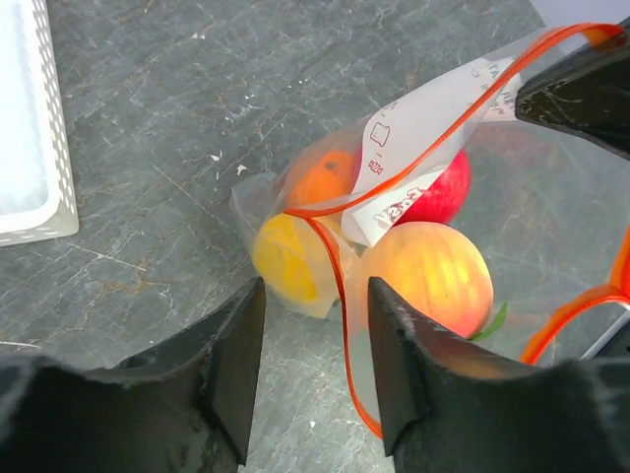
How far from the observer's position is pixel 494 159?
0.45 m

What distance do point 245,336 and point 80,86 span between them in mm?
329

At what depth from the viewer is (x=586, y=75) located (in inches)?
5.16

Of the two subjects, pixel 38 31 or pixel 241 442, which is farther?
pixel 38 31

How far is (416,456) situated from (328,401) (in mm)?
271

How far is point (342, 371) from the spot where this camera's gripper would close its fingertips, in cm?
21.7

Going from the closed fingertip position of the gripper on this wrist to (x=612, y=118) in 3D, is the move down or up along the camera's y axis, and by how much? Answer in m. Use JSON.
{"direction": "up", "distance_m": 0.061}

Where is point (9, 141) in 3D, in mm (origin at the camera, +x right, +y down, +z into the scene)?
(-207, -63, 252)

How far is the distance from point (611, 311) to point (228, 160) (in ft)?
1.55

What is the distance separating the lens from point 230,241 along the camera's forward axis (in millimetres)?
337

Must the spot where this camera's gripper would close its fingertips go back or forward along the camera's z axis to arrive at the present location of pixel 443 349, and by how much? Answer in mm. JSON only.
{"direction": "back", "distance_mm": 69}

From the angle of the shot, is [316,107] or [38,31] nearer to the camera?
[38,31]

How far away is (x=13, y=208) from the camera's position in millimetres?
247

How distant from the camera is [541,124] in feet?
0.52

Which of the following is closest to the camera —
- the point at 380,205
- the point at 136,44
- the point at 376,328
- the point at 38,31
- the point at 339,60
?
the point at 376,328

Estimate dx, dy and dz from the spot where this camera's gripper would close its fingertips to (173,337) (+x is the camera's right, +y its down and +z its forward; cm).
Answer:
(-3.2, 0.5, -5.9)

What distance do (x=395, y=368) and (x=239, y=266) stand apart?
0.839 ft

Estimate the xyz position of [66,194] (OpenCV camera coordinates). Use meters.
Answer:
(-0.183, -0.030, 0.274)

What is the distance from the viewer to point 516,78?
6.18 inches

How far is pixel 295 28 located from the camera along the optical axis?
411 mm

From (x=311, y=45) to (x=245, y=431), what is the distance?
0.40 meters

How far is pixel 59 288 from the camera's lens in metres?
0.29

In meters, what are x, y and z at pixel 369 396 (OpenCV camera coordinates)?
(0.042, 0.141, 0.335)

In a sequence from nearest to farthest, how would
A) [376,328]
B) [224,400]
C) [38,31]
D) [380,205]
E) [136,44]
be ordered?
[224,400] < [376,328] < [380,205] < [38,31] < [136,44]

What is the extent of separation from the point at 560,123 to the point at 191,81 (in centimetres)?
31.8

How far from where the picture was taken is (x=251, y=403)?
4.70 inches

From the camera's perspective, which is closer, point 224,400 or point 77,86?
point 224,400
